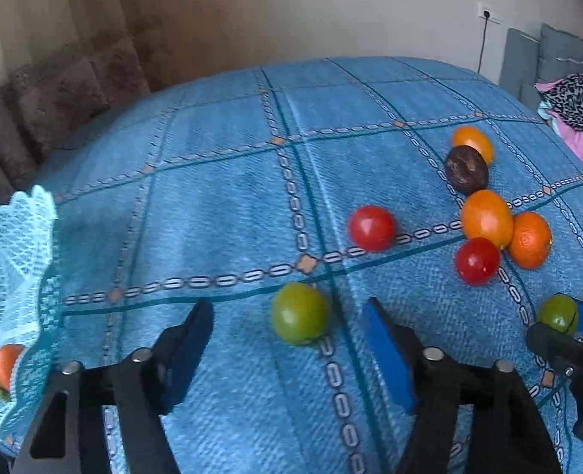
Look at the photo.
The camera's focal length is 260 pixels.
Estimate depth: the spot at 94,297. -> ~141 millimeters
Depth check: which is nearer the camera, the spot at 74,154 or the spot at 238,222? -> The spot at 238,222
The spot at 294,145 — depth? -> ~223 millimeters
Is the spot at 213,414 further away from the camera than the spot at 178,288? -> No
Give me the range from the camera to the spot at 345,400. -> ~105 millimeters
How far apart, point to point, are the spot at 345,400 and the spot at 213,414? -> ~63 millimeters
